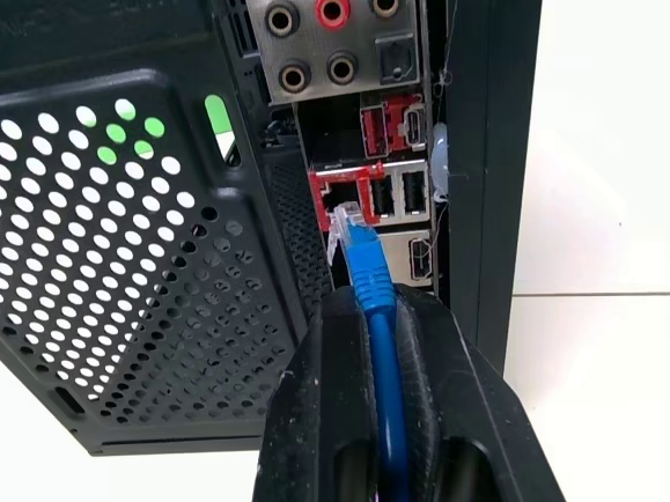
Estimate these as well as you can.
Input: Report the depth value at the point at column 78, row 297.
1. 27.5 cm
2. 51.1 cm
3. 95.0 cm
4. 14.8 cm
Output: 4
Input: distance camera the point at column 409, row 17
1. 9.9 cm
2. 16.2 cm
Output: 1
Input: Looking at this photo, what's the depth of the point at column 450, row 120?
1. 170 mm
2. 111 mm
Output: 2
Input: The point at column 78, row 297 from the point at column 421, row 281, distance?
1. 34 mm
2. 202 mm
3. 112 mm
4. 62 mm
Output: 3
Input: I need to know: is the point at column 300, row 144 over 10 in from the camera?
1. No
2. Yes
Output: 1
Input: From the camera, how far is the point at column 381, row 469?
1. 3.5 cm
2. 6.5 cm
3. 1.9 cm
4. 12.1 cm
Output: 2
